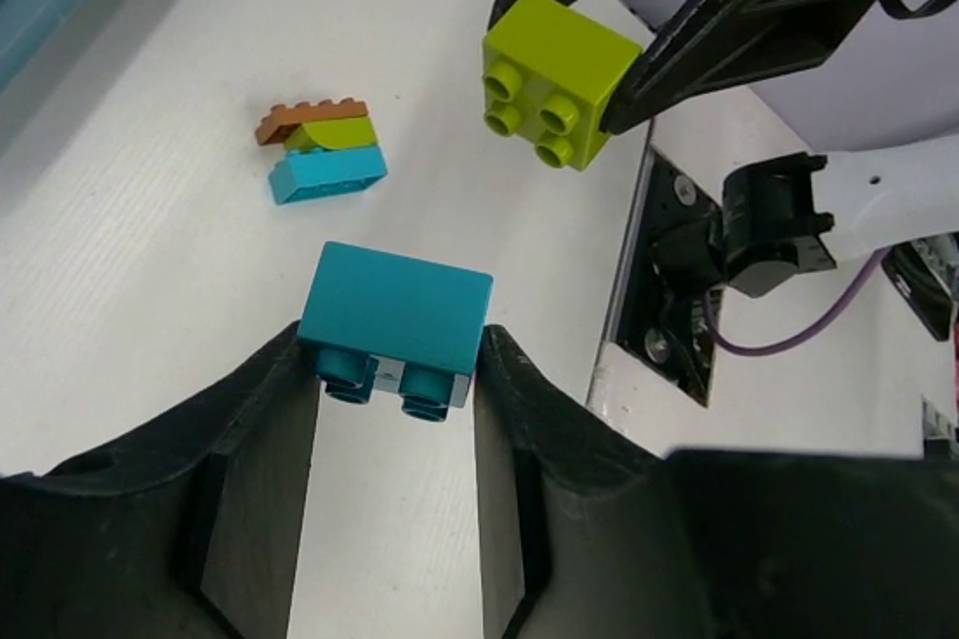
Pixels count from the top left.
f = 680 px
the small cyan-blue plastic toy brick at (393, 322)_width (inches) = 1.2
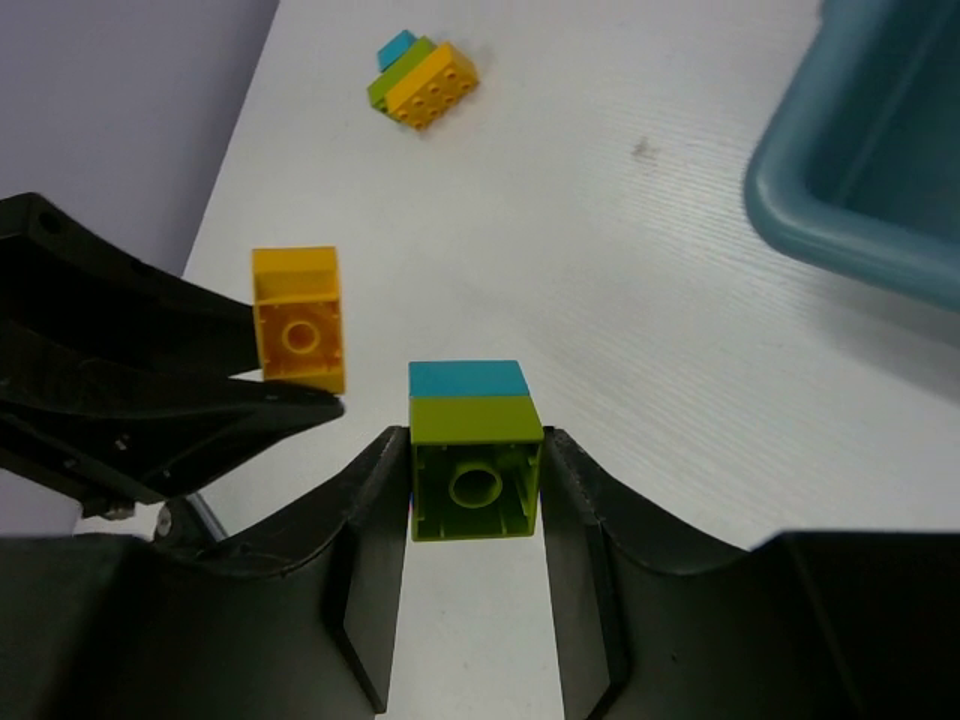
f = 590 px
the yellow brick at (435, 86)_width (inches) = 1.4
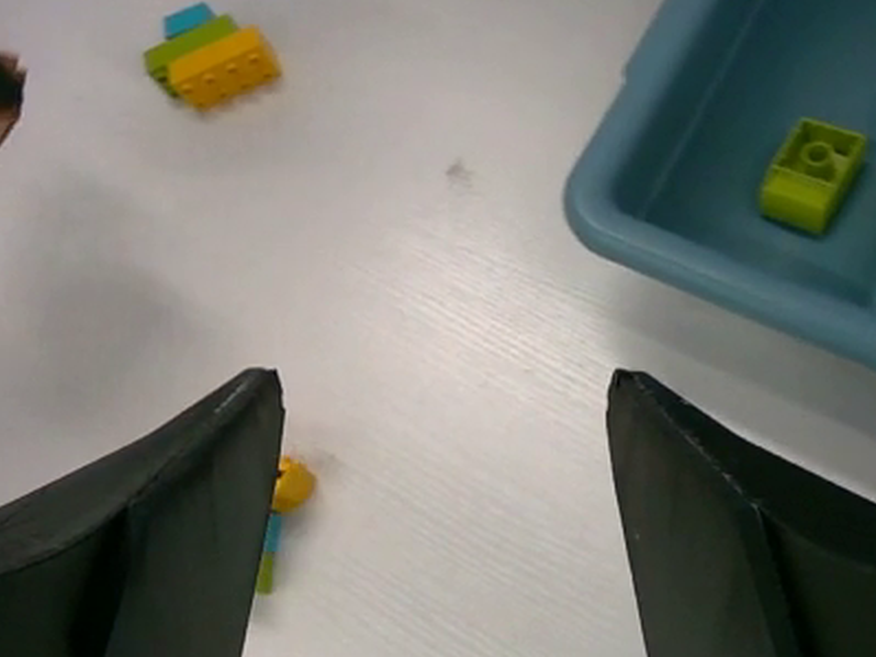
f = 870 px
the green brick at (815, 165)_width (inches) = 1.4
